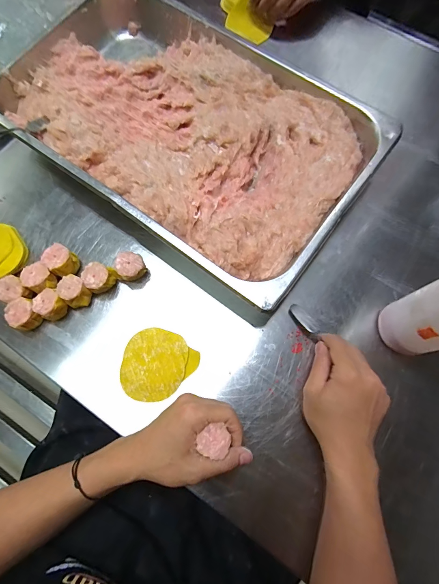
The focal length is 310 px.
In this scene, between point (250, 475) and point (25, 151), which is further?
point (25, 151)

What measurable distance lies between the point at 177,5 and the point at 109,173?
30.3 centimetres

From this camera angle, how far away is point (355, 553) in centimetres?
28.7

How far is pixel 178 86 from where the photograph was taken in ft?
1.623

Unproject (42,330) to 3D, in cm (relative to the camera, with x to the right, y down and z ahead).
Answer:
(-24.3, 5.4, 41.9)

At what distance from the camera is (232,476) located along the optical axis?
1.195 ft

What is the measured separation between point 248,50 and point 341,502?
60.8 cm

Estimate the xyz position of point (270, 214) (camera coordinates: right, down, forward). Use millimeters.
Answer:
(65, -100, 411)

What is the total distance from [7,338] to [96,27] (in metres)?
0.533

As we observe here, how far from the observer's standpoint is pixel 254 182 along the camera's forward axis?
48.7cm

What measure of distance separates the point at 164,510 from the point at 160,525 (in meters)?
0.017

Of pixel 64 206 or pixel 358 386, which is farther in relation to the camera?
pixel 64 206

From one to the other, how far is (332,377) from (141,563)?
0.288 metres

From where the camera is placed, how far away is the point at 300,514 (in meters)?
0.354

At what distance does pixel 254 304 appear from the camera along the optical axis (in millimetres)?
362

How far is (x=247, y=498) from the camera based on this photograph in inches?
14.03

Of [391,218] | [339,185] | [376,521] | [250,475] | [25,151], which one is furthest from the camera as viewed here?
[25,151]

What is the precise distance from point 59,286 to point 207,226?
0.687 feet

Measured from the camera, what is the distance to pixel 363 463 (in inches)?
12.16

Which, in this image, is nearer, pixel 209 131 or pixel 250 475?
pixel 250 475

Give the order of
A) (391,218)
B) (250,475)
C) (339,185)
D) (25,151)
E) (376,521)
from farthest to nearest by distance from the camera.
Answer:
(25,151) > (391,218) > (339,185) > (250,475) > (376,521)

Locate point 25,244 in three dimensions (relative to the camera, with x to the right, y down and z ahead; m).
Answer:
(-0.284, -0.069, 0.453)

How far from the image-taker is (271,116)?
470mm
